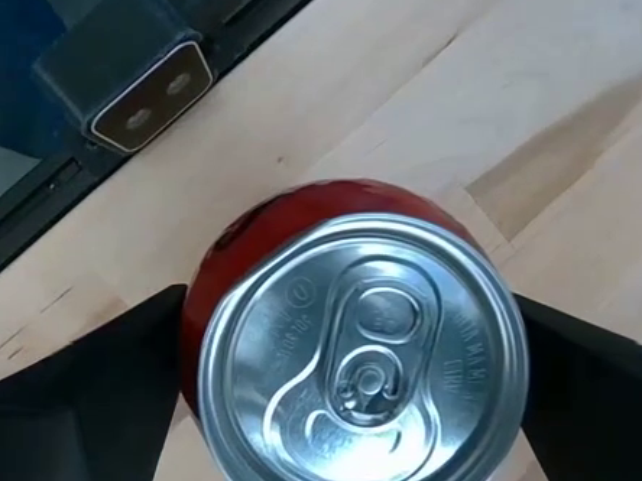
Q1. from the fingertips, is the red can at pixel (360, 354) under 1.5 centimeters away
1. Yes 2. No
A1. 2

